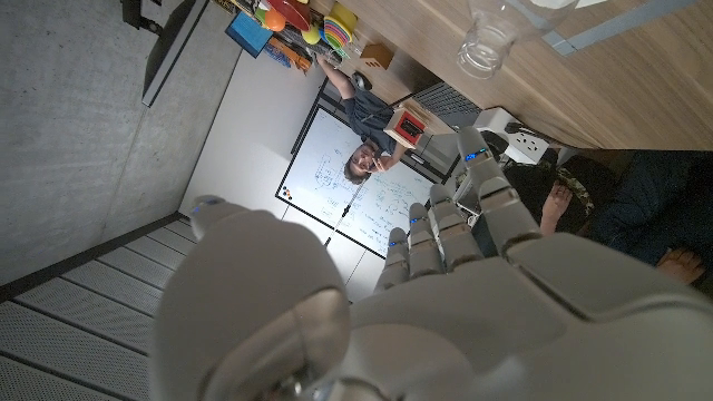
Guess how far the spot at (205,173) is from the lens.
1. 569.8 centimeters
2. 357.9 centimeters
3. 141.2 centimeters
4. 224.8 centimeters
4. 224.8 centimeters

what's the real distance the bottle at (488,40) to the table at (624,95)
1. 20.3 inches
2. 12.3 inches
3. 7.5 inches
2. 12.3 inches

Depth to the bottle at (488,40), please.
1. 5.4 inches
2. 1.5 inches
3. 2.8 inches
1. 5.4 inches

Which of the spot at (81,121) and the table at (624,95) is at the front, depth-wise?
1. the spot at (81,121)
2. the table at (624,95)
2. the table at (624,95)

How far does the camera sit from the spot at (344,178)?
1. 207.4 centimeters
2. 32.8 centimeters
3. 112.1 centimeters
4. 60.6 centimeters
1. 207.4 centimeters

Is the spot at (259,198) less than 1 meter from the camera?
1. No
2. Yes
1. No

